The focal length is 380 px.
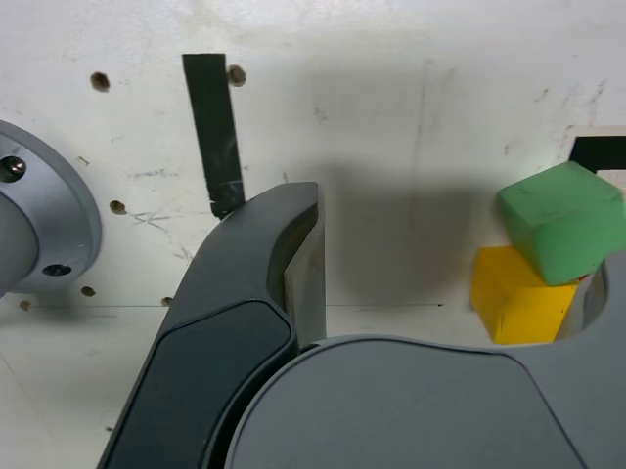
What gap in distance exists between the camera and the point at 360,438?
0.051 meters

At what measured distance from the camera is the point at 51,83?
0.581 feet

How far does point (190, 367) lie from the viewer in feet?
0.213

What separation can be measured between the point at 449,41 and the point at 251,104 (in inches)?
3.70

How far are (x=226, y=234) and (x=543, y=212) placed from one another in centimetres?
15.7

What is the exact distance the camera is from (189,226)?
0.716 feet

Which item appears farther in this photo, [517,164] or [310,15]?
[517,164]

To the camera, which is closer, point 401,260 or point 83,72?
point 83,72

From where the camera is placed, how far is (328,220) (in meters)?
0.217

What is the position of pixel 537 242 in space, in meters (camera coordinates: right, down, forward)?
(0.109, 0.004, 0.181)

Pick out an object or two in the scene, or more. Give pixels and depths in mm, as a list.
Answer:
- green cube (562, 220): 174 mm
- yellow cube (514, 298): 199 mm

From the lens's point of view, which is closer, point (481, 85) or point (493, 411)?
point (493, 411)

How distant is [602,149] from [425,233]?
97mm

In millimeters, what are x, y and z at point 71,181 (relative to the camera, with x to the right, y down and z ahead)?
(-123, -28, 196)

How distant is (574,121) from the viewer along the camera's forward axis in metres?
0.188

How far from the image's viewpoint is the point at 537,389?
5.4 centimetres

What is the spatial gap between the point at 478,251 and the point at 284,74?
0.494 ft

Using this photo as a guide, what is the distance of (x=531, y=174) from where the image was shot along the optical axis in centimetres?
20.3
